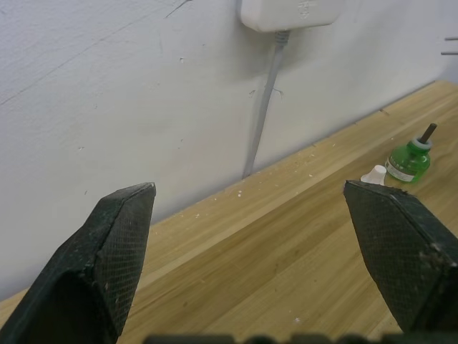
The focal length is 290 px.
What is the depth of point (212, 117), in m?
0.27
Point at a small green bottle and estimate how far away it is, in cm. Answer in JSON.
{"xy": [408, 163], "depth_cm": 34.3}
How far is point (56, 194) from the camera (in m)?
0.22
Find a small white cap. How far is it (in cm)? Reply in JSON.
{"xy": [376, 177], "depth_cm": 31.5}
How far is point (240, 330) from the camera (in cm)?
22.4
